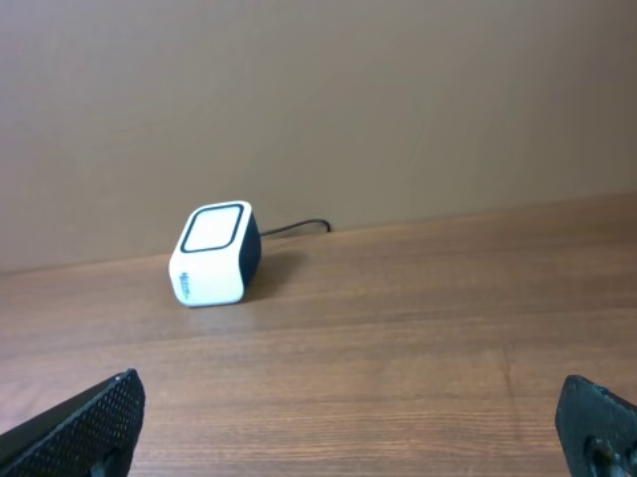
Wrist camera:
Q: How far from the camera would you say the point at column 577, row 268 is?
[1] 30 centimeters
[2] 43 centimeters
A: 2
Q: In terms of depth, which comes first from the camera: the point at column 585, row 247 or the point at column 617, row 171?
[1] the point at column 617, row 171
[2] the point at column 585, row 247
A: 2
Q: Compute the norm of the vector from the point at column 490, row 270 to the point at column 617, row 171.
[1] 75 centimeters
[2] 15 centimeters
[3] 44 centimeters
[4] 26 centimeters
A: 4
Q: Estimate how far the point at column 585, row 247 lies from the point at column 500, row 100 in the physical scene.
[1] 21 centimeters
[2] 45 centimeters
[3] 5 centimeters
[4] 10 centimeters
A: 1
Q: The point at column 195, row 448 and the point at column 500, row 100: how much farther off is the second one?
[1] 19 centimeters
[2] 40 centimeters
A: 1
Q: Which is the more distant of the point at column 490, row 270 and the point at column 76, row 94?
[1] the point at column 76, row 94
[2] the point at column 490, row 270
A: 1
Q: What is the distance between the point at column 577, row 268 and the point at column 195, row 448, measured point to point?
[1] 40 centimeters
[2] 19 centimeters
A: 1
